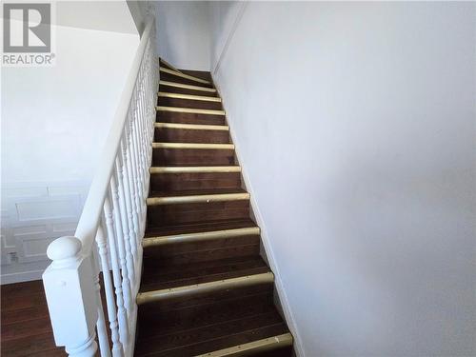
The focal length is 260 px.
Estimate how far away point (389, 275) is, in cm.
84.9
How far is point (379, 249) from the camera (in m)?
0.88
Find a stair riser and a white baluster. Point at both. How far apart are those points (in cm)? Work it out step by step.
Stair riser: pixel (197, 212), depth ≈ 190.5 cm
White baluster: pixel (115, 271), depth ≈ 111.5 cm
Gap across the image ≈ 27.0 cm
Depth gap = 190.5 - 111.5 = 79.0 cm
Straight-line distance = sqrt(gap across the image^2 + depth gap^2) = sqrt(27.0^2 + 79.0^2) = 83.5 cm
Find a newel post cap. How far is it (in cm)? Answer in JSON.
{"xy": [64, 249], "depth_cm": 69.1}
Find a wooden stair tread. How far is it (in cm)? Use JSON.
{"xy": [202, 313], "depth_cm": 148.8}
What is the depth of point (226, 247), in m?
1.75
